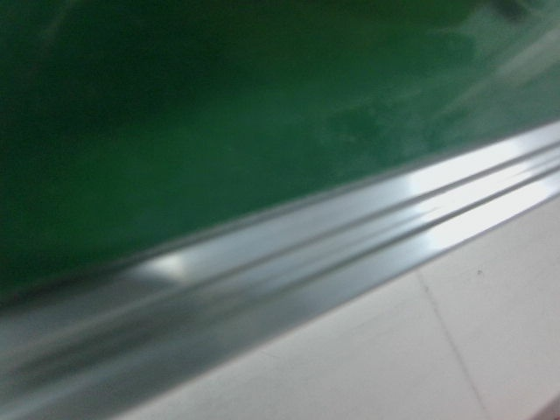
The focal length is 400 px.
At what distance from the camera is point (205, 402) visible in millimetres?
241

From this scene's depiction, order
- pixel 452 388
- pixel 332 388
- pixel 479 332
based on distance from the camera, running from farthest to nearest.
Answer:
pixel 479 332, pixel 452 388, pixel 332 388

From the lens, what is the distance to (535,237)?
1.344 feet

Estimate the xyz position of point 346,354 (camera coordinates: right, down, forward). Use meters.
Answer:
(0.046, 0.103, 0.286)

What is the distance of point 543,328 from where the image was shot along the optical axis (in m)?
0.371

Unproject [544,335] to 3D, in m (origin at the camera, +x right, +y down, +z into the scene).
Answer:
(0.242, 0.116, 0.369)

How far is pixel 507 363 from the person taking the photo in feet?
1.116

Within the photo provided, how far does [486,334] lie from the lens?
34.2 centimetres

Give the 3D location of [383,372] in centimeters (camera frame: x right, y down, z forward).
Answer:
(7.4, 11.8, 29.3)

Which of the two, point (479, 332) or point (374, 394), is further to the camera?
point (479, 332)

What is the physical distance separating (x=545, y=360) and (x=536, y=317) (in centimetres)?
3.8

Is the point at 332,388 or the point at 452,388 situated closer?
the point at 332,388

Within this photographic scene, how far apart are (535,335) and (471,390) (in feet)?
0.318

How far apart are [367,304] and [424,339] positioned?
0.184 feet

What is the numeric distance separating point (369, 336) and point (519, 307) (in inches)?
6.58

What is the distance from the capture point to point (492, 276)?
368mm

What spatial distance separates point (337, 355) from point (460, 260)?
0.503 ft

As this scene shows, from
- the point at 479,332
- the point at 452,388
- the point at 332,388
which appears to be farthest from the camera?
the point at 479,332

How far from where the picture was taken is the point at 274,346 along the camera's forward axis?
0.881 ft

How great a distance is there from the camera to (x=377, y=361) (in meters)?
0.294

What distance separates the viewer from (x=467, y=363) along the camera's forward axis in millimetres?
324

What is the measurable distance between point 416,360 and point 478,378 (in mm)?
62

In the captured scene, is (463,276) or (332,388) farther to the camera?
(463,276)
